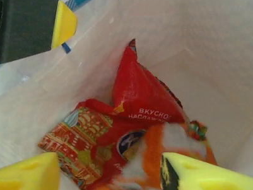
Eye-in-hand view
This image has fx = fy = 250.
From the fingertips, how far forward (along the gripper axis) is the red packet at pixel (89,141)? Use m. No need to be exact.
Around 0.19 m.

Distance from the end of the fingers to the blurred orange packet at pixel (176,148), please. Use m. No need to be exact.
Around 0.25 m.

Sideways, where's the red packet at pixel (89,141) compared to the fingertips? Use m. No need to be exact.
Left 0.02 m.

